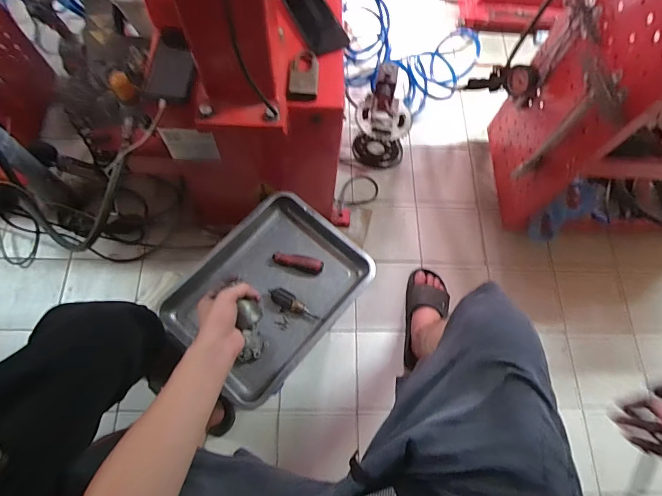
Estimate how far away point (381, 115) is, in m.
1.03
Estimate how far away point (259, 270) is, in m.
0.77
